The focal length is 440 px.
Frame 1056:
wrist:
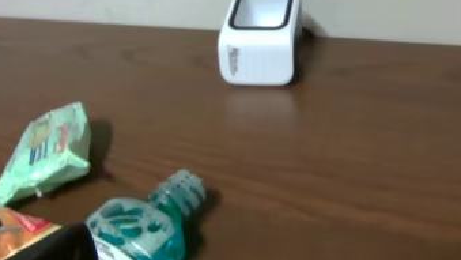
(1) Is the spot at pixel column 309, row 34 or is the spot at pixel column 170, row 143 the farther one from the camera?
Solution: the spot at pixel column 309, row 34
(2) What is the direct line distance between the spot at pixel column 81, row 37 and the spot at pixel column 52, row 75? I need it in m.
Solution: about 0.130 metres
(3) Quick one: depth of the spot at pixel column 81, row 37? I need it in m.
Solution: about 0.726 metres
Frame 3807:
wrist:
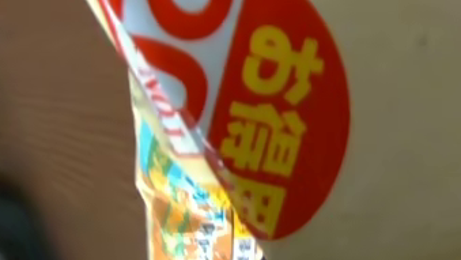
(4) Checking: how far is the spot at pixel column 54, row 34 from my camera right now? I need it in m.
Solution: about 0.299 metres
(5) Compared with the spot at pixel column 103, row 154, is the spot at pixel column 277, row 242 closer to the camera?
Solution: yes
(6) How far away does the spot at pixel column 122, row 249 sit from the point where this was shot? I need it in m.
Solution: about 0.372 metres
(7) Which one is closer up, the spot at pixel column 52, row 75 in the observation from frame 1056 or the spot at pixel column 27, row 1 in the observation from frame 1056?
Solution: the spot at pixel column 52, row 75 in the observation from frame 1056
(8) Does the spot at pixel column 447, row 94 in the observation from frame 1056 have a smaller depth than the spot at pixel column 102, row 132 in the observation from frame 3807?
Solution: no
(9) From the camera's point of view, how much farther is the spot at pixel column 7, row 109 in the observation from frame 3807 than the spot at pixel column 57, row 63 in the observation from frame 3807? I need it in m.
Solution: about 0.106 metres
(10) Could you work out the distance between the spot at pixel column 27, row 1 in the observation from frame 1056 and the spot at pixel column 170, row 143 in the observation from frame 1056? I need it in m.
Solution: about 0.526 metres
